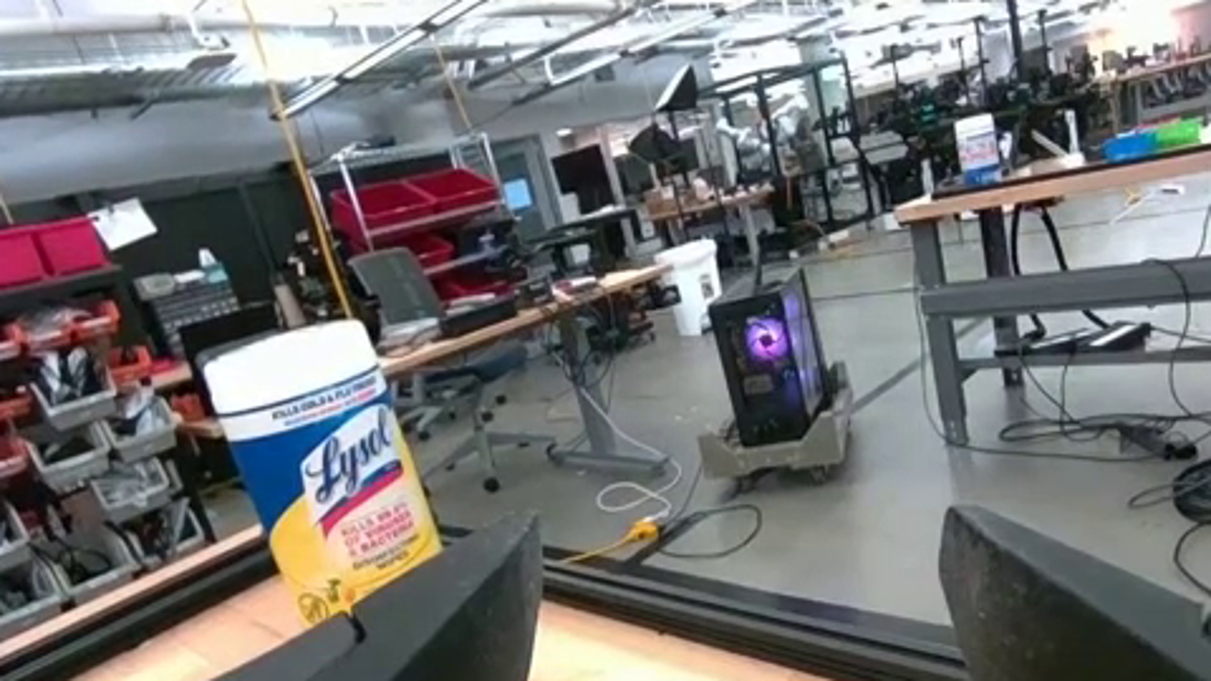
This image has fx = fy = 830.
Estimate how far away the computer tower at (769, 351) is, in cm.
263.3
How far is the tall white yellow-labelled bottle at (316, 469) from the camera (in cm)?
50.2
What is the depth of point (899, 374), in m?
3.42
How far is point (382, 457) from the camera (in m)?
0.53
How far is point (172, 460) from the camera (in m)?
2.09
